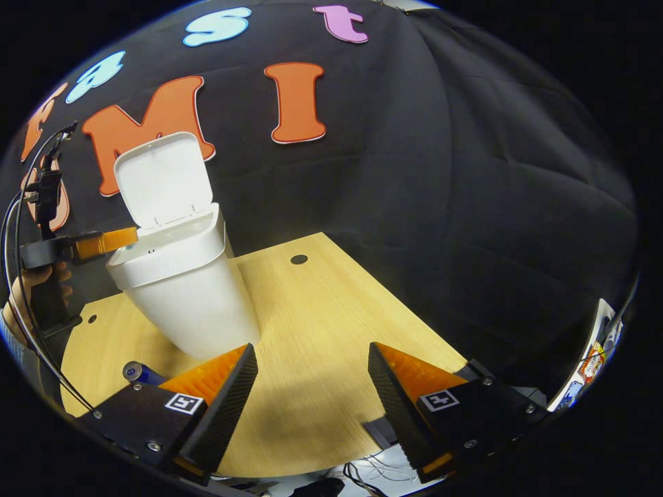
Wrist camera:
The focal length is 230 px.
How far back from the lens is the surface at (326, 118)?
517 millimetres
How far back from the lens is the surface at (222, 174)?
495 millimetres
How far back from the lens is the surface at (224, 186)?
519 millimetres
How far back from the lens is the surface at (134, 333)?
378 millimetres
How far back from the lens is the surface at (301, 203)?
663 millimetres
